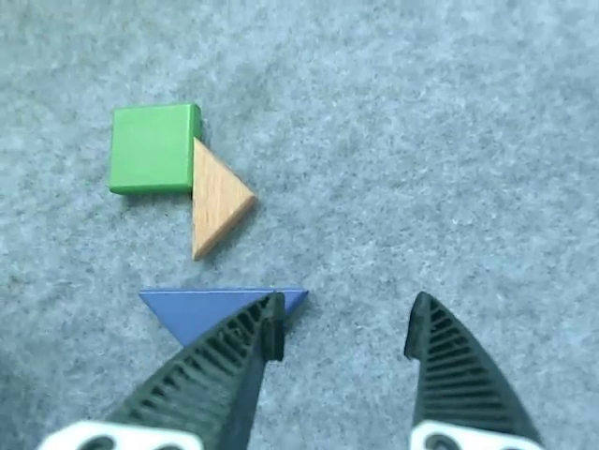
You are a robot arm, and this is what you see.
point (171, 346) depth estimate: 6.6 in
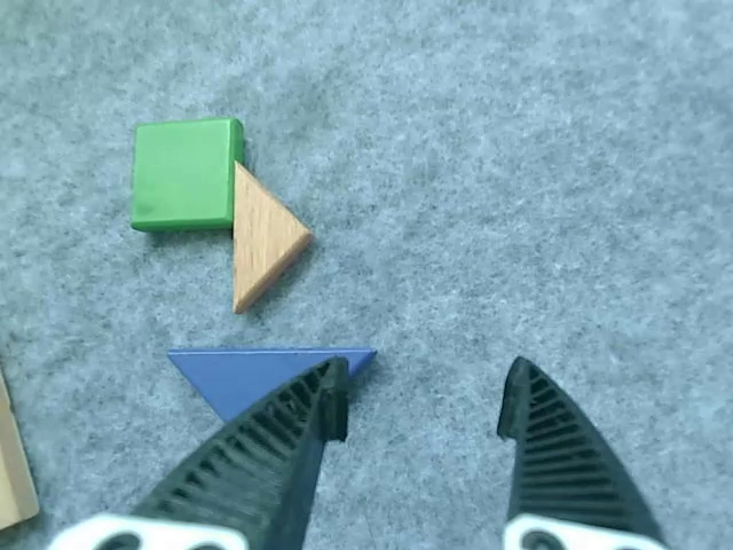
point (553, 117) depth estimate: 6.3 in
